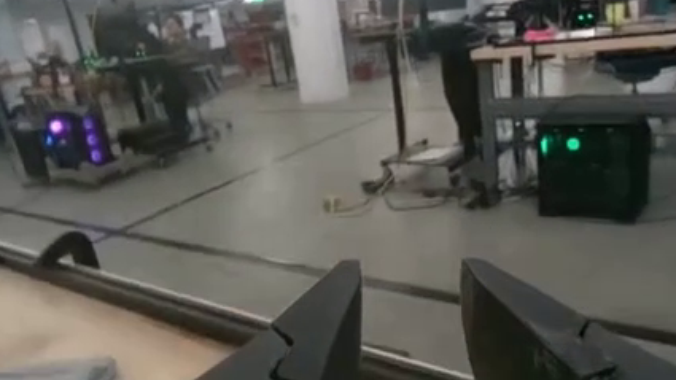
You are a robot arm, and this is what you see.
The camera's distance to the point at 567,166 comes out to 8 ft.
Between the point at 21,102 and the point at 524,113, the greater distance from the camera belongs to the point at 21,102.
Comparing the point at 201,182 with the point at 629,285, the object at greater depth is the point at 201,182.
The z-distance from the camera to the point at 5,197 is 15 ft.
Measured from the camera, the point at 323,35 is 18 ft away.
